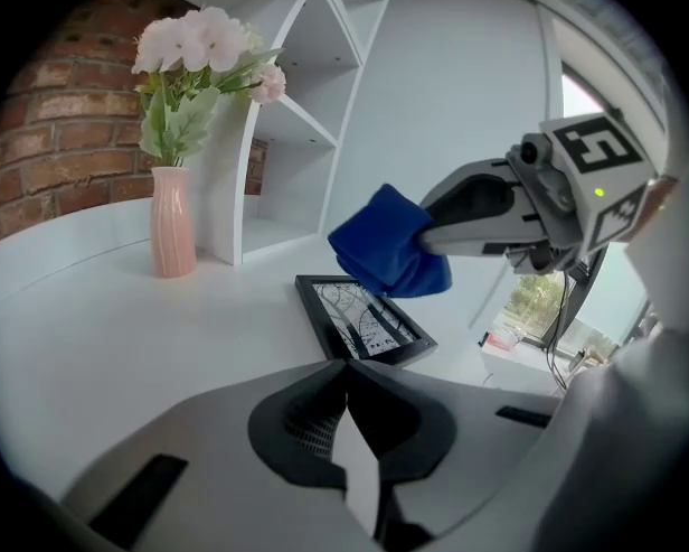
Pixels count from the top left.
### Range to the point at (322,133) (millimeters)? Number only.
286

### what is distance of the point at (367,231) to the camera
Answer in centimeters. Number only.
12.9

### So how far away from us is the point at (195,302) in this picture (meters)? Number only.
0.138

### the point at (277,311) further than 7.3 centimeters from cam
Yes.

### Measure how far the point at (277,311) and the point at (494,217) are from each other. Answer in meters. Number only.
0.210

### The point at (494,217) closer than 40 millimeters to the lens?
No.

